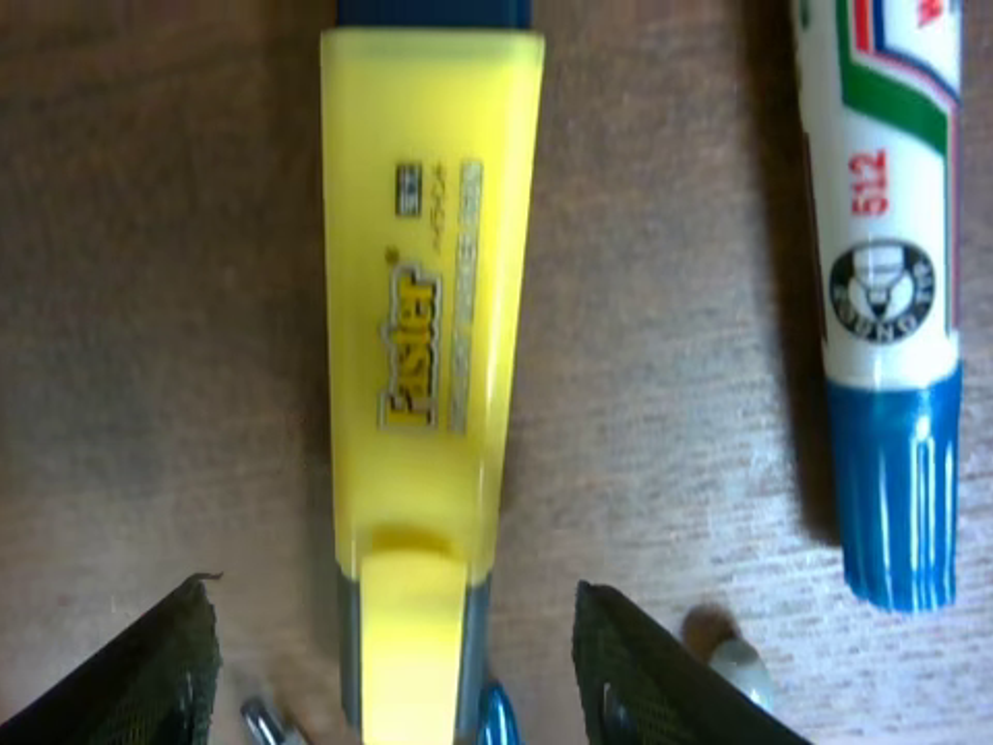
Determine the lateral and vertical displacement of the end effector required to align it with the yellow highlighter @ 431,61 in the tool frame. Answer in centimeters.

0.4 to the right; 7.1 up

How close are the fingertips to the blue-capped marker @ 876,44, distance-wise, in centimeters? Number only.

9.0

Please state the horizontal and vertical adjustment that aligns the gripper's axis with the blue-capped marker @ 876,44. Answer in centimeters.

5.1 to the right; 7.3 up

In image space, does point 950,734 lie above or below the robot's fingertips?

Below

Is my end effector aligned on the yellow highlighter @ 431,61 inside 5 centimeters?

No

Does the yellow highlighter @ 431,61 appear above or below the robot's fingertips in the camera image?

Above

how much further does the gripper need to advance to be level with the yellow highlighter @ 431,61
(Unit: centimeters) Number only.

0.9

